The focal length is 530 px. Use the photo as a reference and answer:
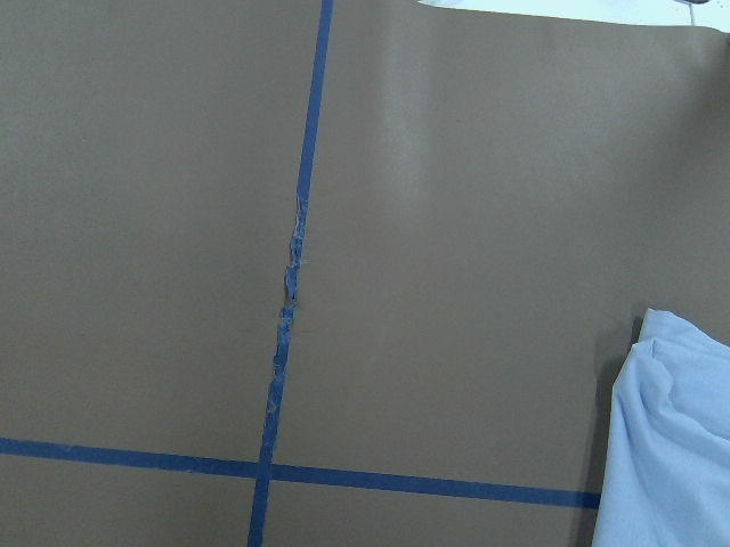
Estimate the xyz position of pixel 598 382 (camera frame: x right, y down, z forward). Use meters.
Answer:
(0.165, 0.075, 0.377)

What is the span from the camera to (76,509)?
344 mm

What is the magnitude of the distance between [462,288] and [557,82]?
0.205 meters

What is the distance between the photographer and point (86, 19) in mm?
461

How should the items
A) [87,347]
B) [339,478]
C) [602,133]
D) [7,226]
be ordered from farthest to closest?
[602,133] → [7,226] → [87,347] → [339,478]

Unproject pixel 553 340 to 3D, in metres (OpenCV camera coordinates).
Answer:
(0.136, 0.046, 0.385)

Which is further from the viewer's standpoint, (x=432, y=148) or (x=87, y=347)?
(x=432, y=148)

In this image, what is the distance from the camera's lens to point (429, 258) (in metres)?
0.402

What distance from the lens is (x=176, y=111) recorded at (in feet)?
1.429

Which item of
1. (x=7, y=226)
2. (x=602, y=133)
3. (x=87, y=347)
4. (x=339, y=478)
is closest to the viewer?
(x=339, y=478)

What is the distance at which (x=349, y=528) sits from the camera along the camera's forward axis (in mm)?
344

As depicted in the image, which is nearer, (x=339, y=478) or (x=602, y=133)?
(x=339, y=478)

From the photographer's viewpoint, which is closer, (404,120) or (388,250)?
(388,250)

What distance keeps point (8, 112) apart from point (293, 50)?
0.785 feet

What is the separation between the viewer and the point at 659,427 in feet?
1.175

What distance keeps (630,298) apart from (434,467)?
193mm

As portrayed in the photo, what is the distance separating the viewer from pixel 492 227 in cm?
41.0

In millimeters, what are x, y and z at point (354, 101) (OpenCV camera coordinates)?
(-10, -145, 441)

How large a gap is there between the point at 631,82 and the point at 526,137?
11.0 cm

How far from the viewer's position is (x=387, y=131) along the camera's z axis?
1.422 ft

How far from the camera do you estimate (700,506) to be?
0.349 meters

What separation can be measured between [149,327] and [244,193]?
12.3cm

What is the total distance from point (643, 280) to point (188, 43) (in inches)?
16.50
